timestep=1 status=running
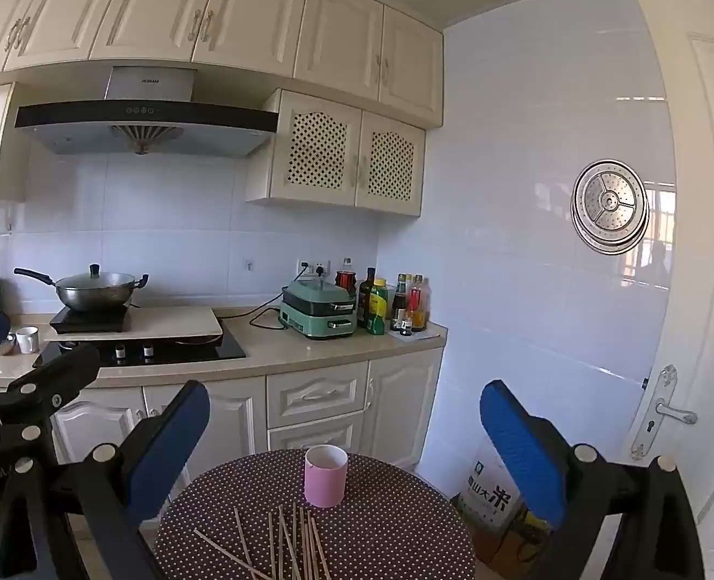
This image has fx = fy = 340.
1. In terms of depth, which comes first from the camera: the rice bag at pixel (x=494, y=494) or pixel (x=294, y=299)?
rice bag at pixel (x=494, y=494)
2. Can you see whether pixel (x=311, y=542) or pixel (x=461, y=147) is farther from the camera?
pixel (x=461, y=147)
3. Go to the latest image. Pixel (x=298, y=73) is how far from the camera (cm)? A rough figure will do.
99
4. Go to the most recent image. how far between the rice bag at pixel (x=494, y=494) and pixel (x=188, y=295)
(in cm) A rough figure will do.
148
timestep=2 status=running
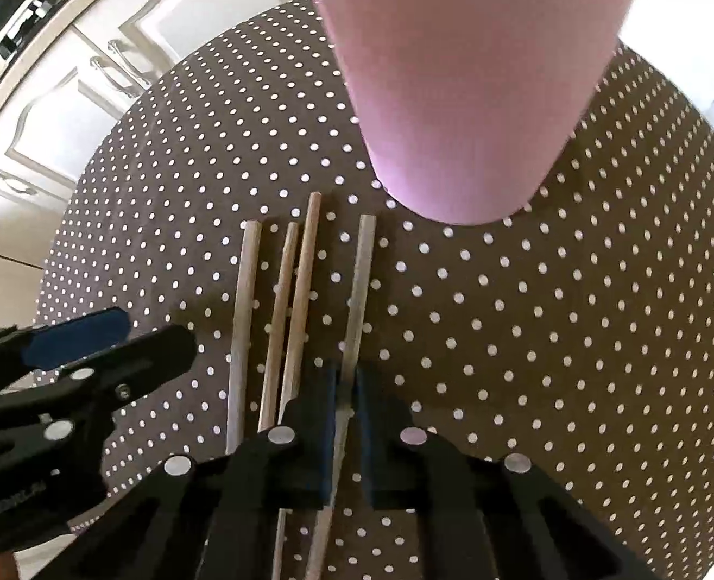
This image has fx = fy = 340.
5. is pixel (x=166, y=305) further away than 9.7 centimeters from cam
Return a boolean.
true
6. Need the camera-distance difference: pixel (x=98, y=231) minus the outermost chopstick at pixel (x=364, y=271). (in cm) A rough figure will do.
4
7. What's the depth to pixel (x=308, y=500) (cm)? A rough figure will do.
6
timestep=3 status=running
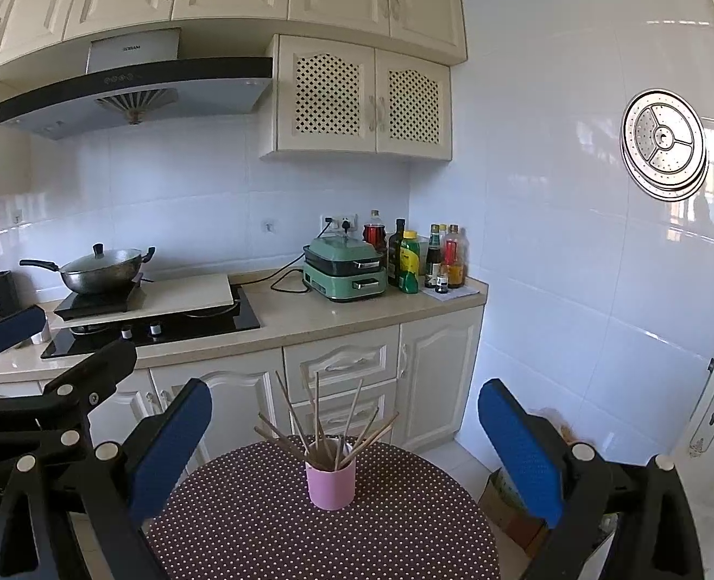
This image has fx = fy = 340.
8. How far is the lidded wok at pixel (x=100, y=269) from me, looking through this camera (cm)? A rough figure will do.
80
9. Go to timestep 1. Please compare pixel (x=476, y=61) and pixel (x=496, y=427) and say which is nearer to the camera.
pixel (x=496, y=427)
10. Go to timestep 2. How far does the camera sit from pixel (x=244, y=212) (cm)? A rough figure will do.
14
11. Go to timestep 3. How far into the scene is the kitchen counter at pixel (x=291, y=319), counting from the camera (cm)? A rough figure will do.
103
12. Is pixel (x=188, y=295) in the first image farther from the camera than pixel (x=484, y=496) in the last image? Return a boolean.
true
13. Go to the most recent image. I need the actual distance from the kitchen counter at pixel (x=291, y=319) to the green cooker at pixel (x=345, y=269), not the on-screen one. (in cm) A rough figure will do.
25
